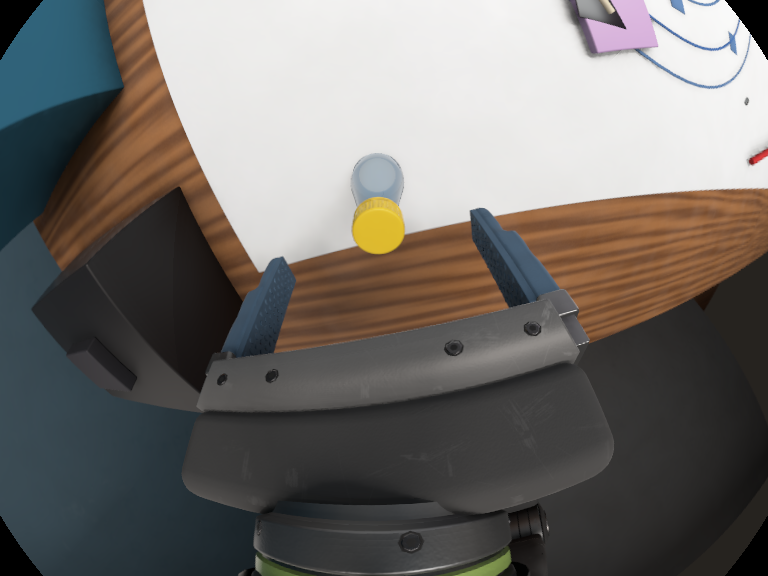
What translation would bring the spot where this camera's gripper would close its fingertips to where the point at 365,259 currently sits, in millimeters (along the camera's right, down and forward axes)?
(-12, -2, 89)

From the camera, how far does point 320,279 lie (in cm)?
25.5

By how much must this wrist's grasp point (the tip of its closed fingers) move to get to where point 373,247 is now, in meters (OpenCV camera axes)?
(0.000, 0.006, -0.031)

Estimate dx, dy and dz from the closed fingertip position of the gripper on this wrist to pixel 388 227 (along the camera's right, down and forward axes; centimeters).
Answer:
(0.7, -0.2, -3.7)

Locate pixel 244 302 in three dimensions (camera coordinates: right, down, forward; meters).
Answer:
(-0.072, 0.007, 0.126)

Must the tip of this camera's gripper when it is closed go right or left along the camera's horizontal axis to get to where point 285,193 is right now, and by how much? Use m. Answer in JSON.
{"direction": "left", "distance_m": 0.072}

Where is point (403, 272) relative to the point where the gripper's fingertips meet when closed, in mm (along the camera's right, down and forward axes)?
(23, 10, 100)

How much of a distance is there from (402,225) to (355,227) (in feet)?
0.067

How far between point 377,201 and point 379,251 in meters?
0.023

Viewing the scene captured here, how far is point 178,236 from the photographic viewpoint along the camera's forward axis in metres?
0.179

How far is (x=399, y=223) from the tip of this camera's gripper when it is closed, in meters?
0.040

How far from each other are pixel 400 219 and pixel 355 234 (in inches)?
0.83

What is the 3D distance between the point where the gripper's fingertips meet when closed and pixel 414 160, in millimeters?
77

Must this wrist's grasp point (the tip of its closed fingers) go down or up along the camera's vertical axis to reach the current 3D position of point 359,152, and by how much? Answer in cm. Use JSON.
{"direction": "up", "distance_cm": 7.2}

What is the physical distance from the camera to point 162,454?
59.1cm

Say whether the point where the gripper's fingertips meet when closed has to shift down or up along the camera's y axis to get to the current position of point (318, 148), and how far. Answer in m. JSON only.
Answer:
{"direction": "up", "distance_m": 0.075}

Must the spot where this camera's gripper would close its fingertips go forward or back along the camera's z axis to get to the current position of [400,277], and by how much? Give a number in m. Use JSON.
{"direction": "forward", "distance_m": 0.103}

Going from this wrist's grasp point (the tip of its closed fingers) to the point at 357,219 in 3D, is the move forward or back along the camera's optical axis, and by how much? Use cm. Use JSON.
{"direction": "back", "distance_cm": 4.0}

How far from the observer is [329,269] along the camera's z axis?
0.247m

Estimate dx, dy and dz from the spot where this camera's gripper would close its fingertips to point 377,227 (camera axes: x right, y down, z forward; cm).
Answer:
(0.2, -0.2, -3.7)
